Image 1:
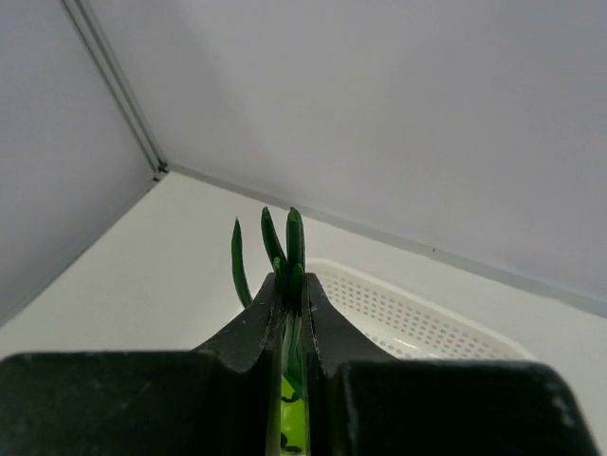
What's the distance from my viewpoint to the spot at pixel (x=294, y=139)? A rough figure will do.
About 585 millimeters.
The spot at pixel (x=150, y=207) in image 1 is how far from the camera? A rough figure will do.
It's about 740 millimeters away.
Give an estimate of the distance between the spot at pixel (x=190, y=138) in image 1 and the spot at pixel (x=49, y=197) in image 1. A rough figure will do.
Around 275 millimeters, point to point.
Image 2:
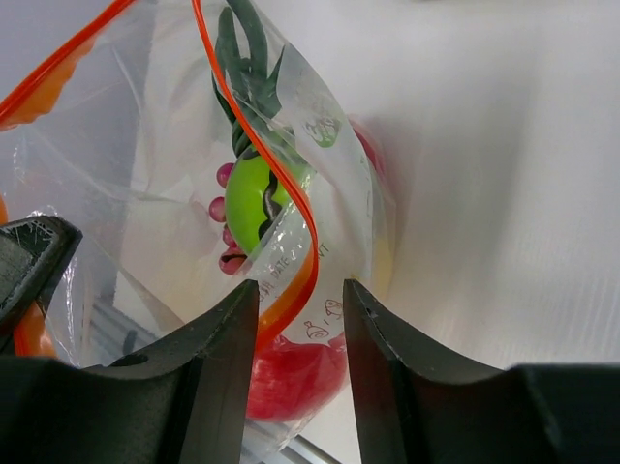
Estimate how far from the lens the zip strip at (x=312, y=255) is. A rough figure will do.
The zip strip at (x=312, y=255) sits about 157 millimeters away.
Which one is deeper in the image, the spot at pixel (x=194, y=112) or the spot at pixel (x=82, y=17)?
That's the spot at pixel (x=82, y=17).
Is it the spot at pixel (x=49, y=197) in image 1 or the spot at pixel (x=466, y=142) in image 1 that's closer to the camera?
The spot at pixel (x=466, y=142) in image 1.
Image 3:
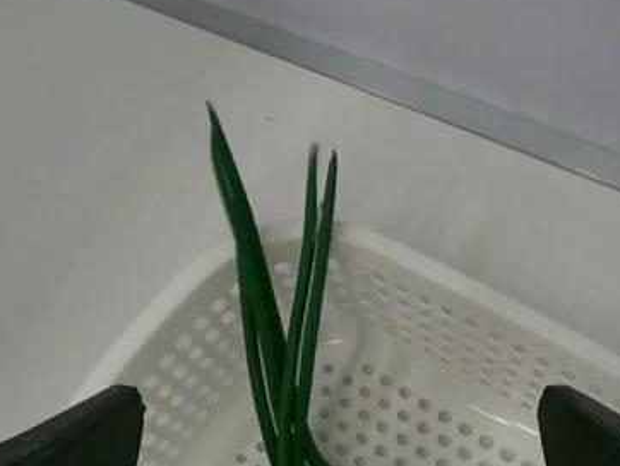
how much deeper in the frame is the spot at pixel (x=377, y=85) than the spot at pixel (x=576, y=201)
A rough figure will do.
Just about 65 millimeters.
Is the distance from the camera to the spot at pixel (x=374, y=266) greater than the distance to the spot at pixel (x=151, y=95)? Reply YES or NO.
NO
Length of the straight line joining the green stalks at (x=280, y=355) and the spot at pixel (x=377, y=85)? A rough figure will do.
The distance is about 213 millimeters.
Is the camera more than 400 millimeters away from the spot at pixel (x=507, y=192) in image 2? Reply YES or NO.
NO
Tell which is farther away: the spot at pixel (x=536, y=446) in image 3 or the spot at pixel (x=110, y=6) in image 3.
The spot at pixel (x=110, y=6) in image 3 is the more distant one.
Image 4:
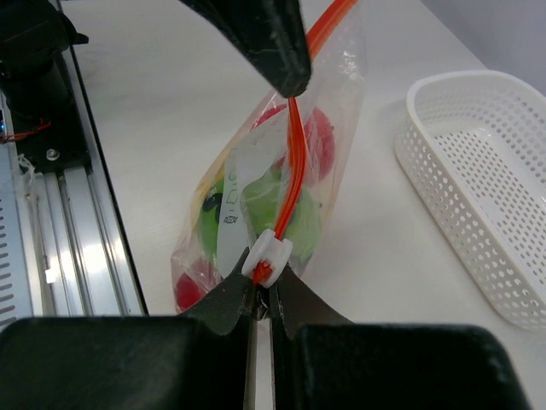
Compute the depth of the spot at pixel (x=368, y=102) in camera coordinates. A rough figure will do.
I'd say 528 millimeters.
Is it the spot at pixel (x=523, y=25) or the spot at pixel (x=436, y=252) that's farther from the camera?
The spot at pixel (x=523, y=25) is deeper.
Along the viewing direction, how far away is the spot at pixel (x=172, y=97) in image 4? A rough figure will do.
It's about 461 millimeters away.
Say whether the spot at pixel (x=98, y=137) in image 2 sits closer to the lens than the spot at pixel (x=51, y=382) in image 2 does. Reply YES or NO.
NO
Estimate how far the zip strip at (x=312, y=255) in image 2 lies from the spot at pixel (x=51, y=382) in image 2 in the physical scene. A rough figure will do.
Estimated: 126 millimeters.
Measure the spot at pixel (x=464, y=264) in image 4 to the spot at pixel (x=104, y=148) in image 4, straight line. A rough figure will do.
459 millimeters
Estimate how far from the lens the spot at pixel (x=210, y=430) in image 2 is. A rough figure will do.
I'd say 73 millimeters.
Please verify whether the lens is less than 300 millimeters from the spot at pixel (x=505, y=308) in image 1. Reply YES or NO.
NO
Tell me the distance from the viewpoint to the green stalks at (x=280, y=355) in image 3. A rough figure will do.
304 millimeters.
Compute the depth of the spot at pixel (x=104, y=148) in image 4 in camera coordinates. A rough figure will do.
Depth: 404 millimeters.
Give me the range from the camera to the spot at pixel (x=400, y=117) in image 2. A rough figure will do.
Roughly 289 millimeters.
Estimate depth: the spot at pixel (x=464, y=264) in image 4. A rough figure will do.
401 millimeters from the camera.
